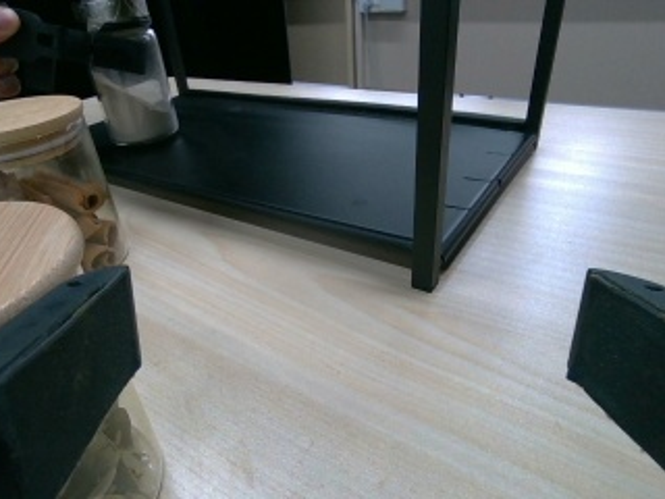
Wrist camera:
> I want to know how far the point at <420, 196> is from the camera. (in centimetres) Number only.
12.9
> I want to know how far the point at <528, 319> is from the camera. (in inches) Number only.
5.3
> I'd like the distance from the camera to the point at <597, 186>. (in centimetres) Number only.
20.4
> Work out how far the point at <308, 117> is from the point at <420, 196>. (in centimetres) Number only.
17.4
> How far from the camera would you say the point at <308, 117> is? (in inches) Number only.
11.2
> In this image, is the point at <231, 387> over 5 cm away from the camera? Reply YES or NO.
YES
